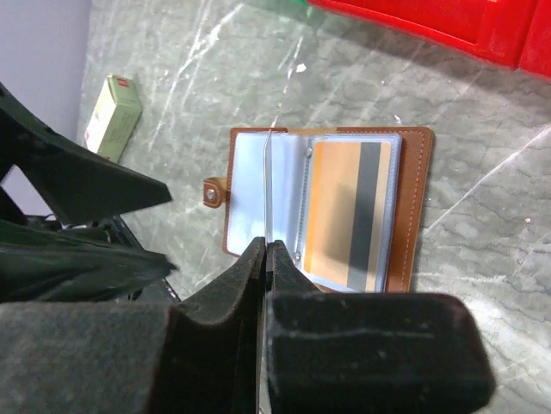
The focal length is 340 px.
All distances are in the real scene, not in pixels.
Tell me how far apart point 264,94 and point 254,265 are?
187mm

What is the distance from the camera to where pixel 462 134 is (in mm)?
165

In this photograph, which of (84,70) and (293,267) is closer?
(293,267)

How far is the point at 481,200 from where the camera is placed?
159 mm

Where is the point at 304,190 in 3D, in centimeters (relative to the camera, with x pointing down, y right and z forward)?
(-1.0, 1.5, 22.6)

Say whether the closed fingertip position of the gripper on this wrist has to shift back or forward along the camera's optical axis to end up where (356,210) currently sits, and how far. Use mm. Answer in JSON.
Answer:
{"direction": "forward", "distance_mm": 47}

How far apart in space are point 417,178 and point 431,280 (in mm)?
54

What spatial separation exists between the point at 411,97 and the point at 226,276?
0.143 metres

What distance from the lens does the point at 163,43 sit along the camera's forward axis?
38.1 cm

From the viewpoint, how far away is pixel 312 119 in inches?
9.11

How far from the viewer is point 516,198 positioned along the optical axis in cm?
14.9

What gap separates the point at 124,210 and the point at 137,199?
1.3 centimetres

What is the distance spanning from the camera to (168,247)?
378 mm

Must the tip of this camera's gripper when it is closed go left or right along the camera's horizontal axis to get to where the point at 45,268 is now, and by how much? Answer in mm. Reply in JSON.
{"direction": "left", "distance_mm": 108}

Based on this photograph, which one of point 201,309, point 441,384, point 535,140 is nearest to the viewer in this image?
point 441,384

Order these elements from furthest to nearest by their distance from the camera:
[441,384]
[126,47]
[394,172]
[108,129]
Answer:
1. [126,47]
2. [108,129]
3. [394,172]
4. [441,384]

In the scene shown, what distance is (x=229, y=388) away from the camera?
0.057m

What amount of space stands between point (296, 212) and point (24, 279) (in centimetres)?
15.3

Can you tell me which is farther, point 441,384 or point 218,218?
point 218,218

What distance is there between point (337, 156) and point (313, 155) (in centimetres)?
1.9

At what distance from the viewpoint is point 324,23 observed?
0.223 metres

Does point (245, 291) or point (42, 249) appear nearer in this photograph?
point (245, 291)

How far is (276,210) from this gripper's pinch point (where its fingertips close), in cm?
9.3

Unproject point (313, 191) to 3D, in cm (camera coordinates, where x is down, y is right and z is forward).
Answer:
(-0.8, 2.1, 22.0)

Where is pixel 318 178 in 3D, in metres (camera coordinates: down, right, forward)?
(-0.017, 0.024, 0.217)

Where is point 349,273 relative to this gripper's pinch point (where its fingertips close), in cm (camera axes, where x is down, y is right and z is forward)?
(2.4, 4.3, 5.2)

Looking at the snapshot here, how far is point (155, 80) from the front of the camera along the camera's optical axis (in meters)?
0.397
